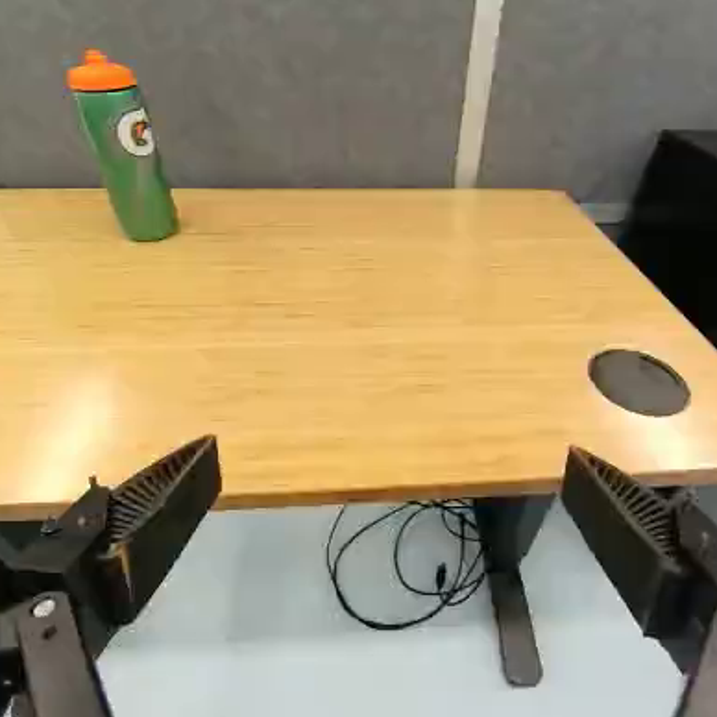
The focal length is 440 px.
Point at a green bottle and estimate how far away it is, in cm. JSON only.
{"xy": [133, 163], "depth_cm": 55.5}
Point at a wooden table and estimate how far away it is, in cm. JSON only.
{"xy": [337, 300], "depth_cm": 52.6}
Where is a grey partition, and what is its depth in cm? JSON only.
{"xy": [281, 43], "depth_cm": 66.9}
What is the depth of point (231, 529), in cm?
101.5
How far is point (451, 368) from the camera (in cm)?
44.4
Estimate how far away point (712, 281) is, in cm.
67.5
